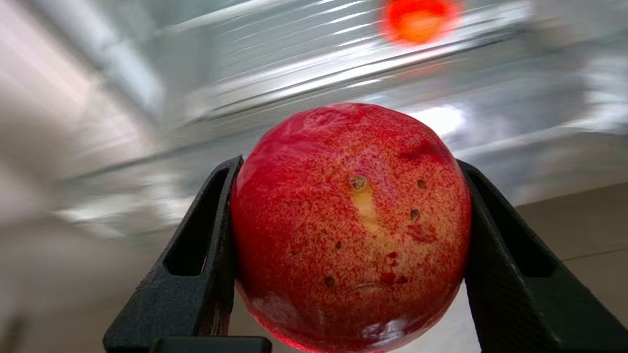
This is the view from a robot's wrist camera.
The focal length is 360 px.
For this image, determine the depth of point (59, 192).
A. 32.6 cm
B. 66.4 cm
B
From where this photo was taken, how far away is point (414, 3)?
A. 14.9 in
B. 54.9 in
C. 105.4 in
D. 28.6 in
A
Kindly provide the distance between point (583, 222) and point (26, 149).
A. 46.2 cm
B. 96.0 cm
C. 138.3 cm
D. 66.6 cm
C
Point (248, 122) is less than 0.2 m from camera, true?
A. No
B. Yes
A
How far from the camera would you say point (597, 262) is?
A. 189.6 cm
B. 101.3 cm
B
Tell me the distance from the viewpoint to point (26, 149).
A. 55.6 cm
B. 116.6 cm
A
